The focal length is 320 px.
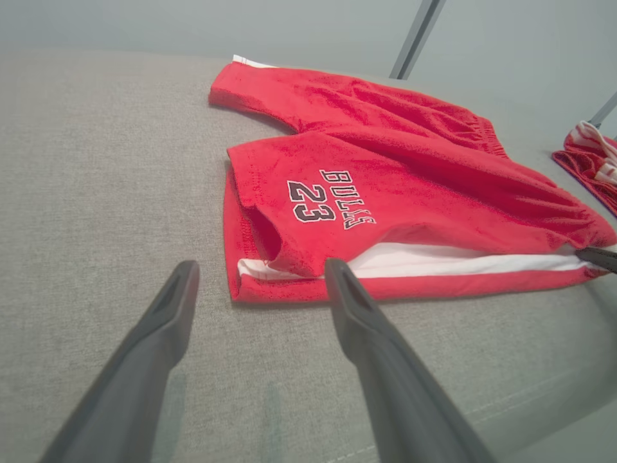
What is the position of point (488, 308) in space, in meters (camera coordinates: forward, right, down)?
(0.232, 0.124, 0.054)

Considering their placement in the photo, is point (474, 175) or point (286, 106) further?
point (286, 106)

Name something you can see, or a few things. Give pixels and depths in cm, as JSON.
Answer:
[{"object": "leg hem", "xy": [241, 251], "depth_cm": 18.6}]

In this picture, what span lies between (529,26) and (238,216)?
1058 millimetres

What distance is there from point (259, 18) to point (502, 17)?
61.8cm

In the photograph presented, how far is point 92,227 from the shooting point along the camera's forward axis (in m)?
0.167

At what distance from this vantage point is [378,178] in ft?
0.869

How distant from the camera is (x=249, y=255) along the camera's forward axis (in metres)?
0.185

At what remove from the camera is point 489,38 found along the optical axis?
884 millimetres

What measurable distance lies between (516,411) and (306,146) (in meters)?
0.225

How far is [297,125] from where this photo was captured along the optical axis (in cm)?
28.9

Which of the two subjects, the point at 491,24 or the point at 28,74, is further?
the point at 491,24

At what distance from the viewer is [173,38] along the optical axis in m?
0.636

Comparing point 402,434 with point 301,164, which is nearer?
point 402,434

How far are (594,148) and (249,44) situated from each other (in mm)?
637

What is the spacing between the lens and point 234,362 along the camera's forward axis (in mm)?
153

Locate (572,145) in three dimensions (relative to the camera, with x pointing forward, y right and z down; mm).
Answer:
(426, 325, -106)

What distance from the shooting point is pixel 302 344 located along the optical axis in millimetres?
171
